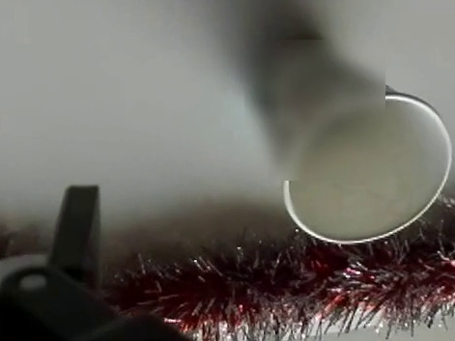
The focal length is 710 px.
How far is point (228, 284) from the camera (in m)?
0.497
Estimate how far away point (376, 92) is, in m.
0.360
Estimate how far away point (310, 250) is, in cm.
51.0
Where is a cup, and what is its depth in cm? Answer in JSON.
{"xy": [359, 133], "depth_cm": 36.1}
